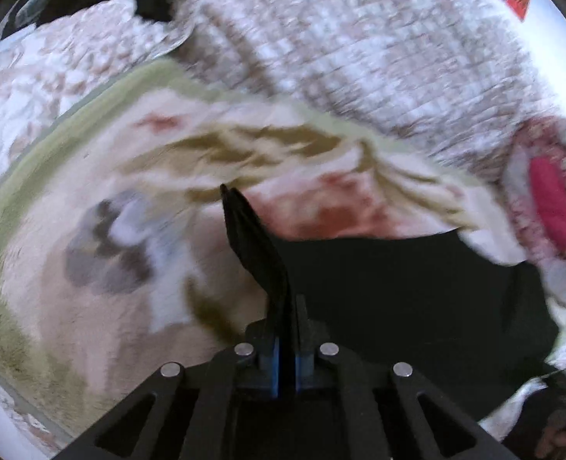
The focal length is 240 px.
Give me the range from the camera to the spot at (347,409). 1.9 in.
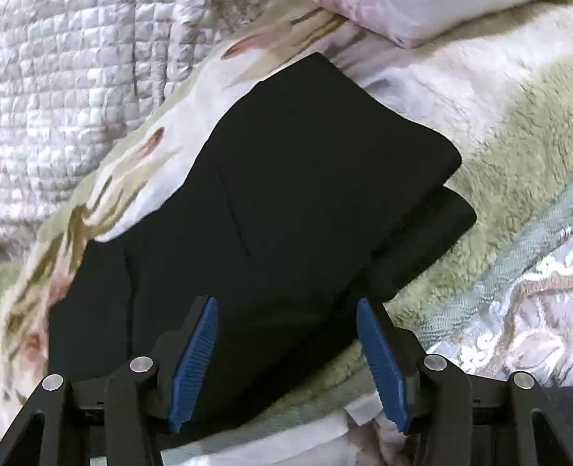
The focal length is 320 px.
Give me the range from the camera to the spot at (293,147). 6.7 in.
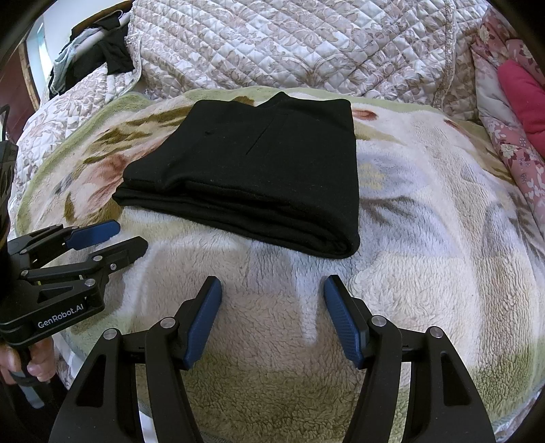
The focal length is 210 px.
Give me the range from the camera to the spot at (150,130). 11.6 in.
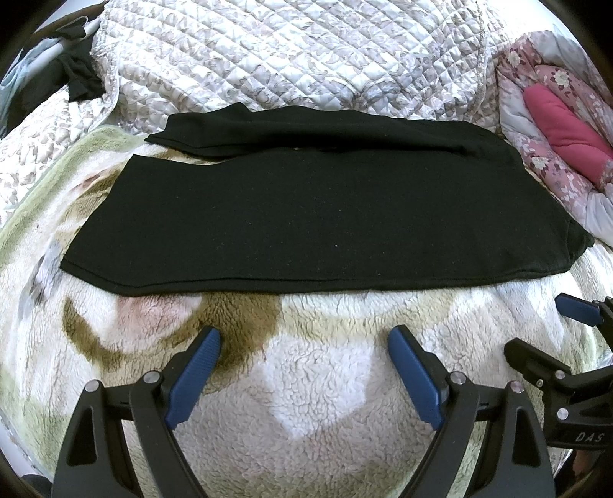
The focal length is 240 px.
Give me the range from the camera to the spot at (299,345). 4.3 in.
